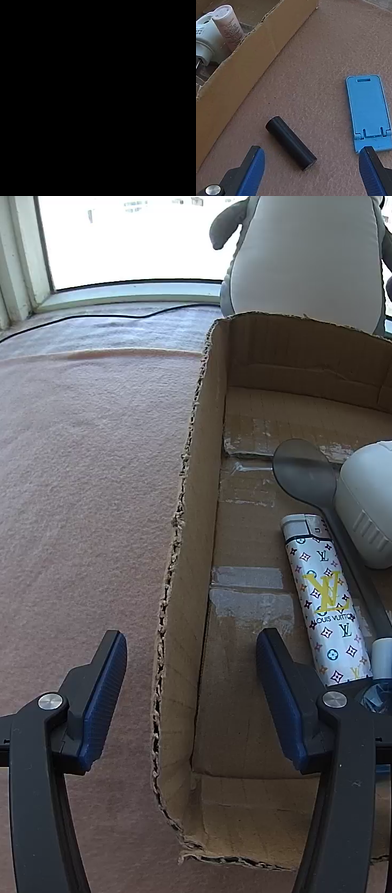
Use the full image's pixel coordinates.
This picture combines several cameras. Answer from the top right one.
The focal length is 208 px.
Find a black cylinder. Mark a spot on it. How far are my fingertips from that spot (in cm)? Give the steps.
Where the fingertips would meet: pixel (313, 154), depth ≈ 12.9 cm
Black cylinder: pixel (292, 143), depth ≈ 16.8 cm
Ahead = object depth - fingertip depth = 16.8 - 12.9 = 3.9 cm
Right of the fingertips ≈ -1.7 cm
Down from the fingertips ≈ 0.2 cm
Distance = sqrt(ahead^2 + right^2 + down^2) = sqrt(3.9^2 + (-1.7)^2 + 0.2^2) = 4.3 cm
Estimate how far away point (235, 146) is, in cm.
18.2
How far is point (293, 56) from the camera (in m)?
0.22
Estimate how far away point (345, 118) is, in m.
0.19
